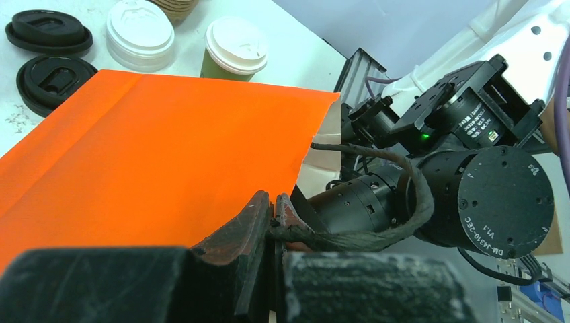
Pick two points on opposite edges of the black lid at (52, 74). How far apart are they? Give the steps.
Physical size ≈ 7.7 cm
Edges: (23, 101), (72, 57)
Size in the image = sqrt((72 - 23)^2 + (101 - 57)^2) = 66 px
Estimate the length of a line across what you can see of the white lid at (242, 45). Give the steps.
Physical size ≈ 8.5 cm
Edges: (206, 45), (267, 45)
Size in the image = 267 - 206 = 61 px
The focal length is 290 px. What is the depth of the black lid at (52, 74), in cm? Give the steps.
Depth = focal length * physical size / size in the image = 290 * 7.7 / 66 = 33.8 cm
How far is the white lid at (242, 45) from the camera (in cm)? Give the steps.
Depth = focal length * physical size / size in the image = 290 * 8.5 / 61 = 40.4 cm
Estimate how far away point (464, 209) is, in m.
0.136
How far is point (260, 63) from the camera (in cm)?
40.0
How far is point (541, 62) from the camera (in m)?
0.220
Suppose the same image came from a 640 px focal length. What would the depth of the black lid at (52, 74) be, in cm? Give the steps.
Depth = focal length * physical size / size in the image = 640 * 7.7 / 66 = 74.7 cm
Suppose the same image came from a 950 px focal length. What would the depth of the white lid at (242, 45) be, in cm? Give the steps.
Depth = focal length * physical size / size in the image = 950 * 8.5 / 61 = 132.4 cm
